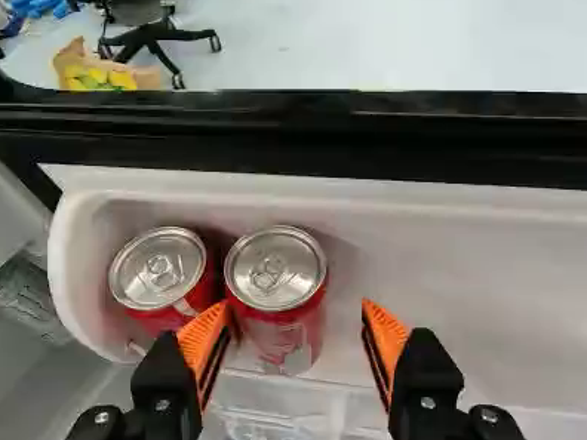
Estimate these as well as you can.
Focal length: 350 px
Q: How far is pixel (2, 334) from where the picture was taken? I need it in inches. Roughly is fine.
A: 21 in.
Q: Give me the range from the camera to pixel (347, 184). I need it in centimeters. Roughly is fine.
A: 17 cm.
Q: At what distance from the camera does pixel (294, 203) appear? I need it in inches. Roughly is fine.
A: 7 in.
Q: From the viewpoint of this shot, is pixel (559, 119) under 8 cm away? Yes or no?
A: No.
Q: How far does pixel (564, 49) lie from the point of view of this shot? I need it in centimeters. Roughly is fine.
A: 167 cm.
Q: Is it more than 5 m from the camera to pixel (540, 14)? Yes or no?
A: No.
